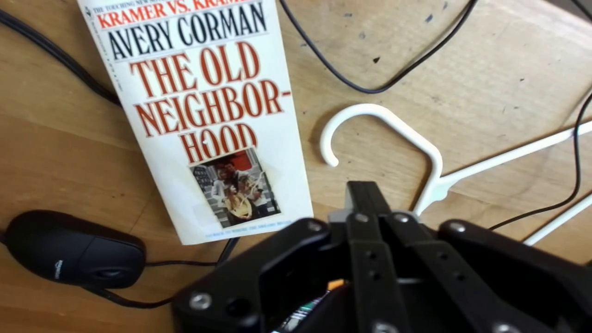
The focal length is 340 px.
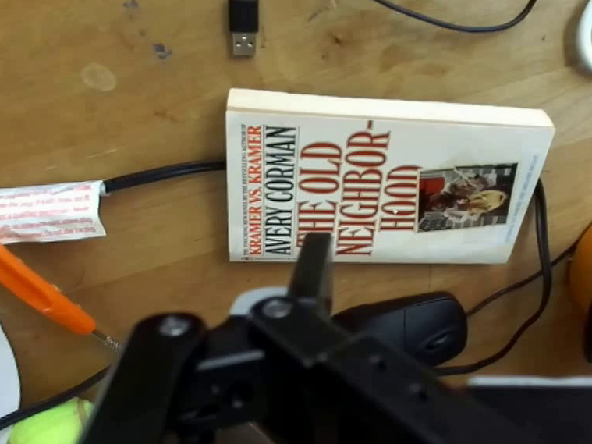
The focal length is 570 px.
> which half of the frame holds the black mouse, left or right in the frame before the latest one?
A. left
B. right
A. left
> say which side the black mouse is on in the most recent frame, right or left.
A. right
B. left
A. right
